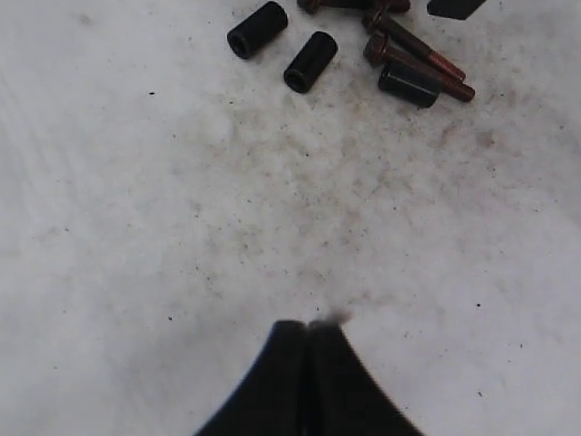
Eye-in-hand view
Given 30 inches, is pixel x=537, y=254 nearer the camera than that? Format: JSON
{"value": true}
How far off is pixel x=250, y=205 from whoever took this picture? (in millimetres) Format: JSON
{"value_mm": 292}
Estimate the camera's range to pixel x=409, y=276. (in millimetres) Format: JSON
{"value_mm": 301}
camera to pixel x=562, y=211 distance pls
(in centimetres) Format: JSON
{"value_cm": 34.0}
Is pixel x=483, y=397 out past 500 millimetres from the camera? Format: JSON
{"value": false}
